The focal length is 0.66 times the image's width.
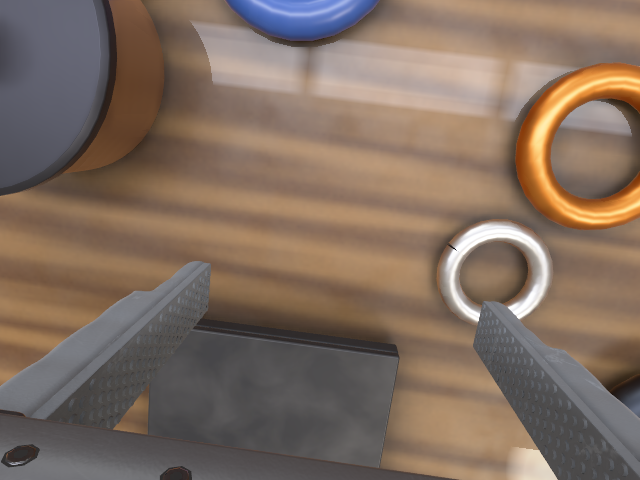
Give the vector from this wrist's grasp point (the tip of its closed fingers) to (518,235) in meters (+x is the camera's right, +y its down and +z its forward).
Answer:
(0.139, -0.035, 0.118)

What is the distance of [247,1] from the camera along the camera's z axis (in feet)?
0.943

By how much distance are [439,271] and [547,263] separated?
3.17 inches

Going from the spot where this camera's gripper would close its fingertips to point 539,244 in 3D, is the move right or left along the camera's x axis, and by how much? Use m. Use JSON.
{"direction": "right", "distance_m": 0.155}

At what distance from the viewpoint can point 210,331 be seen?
34.2cm

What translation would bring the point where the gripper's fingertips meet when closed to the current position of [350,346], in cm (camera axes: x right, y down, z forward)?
(1.4, 5.5, 14.1)

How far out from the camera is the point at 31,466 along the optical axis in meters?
0.064

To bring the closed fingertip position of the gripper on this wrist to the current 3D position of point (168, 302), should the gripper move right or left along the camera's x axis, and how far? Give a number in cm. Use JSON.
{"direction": "left", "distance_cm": 6.5}

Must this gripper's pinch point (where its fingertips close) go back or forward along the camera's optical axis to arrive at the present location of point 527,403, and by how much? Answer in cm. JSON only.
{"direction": "back", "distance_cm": 5.8}

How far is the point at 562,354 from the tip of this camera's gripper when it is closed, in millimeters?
93

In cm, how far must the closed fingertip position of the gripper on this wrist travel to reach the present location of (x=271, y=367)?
16.4

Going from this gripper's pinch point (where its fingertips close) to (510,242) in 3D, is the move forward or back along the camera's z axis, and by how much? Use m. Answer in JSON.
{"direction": "forward", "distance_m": 0.123}

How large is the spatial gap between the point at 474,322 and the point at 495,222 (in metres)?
0.081

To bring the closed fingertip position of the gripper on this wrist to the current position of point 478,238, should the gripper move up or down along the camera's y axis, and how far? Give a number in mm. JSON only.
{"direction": "up", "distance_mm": 32}

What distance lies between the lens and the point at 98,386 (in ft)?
0.362

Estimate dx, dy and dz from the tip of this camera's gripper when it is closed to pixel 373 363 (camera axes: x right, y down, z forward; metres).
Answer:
(0.031, 0.067, 0.134)

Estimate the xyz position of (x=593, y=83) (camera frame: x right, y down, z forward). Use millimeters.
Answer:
(186, -107, 292)

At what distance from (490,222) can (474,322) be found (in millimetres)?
81

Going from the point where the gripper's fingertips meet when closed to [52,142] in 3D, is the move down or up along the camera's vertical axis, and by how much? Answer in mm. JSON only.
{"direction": "up", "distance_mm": 86}

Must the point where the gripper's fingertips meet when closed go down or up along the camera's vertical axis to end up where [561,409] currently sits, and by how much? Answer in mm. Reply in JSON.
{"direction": "down", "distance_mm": 19}
